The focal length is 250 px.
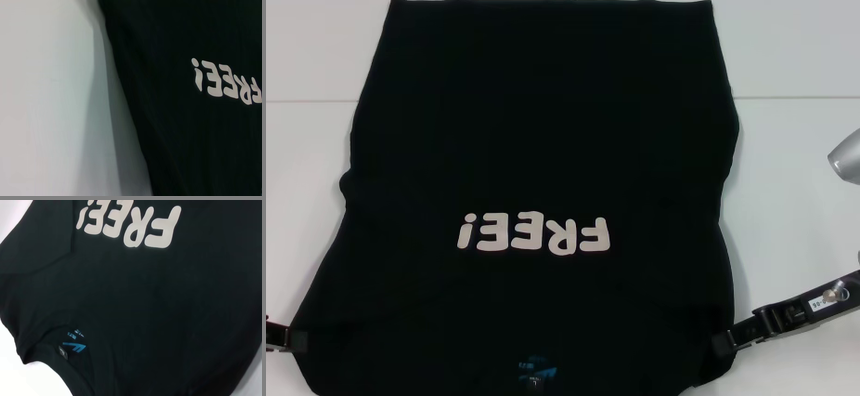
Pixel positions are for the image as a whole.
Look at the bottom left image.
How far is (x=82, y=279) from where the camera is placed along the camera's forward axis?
33.1 centimetres

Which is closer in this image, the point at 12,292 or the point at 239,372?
the point at 239,372

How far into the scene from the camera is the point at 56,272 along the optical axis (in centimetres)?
37.2

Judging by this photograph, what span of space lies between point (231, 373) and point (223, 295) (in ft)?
0.205

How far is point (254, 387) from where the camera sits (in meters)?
0.181

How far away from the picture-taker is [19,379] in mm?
367

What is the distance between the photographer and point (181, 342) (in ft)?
0.731

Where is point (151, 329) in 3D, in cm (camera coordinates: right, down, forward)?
(1.8, 3.0, 24.6)

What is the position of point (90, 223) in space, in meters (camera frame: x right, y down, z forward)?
(-0.060, -0.106, 0.350)

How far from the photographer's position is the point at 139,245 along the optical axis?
283 mm

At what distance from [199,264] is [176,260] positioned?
0.025m

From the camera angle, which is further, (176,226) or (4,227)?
(4,227)

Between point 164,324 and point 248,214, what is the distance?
12.1cm

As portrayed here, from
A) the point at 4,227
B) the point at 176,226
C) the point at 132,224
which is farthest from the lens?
the point at 4,227

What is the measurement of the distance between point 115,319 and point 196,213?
0.139m

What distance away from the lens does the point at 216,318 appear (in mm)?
209

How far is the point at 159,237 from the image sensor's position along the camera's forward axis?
0.879ft
